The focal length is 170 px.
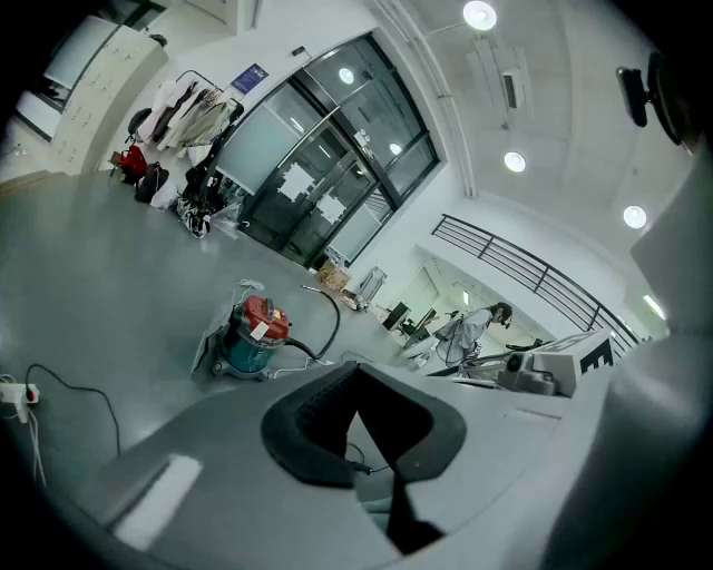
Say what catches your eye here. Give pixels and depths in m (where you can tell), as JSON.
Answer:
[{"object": "vacuum cleaner", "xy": [254, 335], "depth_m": 0.691}, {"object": "person", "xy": [481, 326]}]

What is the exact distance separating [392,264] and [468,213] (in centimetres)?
290.0

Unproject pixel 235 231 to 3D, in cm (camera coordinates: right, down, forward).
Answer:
(-204.0, -88.2, 245.4)

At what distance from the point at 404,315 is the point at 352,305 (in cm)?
283.9

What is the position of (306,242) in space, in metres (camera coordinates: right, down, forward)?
(-1.017, -0.855, 3.421)

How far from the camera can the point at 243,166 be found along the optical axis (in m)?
2.086

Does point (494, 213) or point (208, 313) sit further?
point (494, 213)

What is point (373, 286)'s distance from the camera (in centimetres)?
469.4

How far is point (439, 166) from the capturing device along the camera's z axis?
3885 mm

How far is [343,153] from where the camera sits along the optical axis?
108.28 inches

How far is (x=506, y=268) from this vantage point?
3.219 m

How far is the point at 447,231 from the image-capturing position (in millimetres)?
4531

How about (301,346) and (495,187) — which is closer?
(301,346)

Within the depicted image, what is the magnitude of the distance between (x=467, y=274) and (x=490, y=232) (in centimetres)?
148.8

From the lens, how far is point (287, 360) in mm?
1178

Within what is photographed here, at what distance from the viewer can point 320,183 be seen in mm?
2871

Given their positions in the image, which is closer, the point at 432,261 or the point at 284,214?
the point at 284,214

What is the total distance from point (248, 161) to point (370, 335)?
12.046 ft
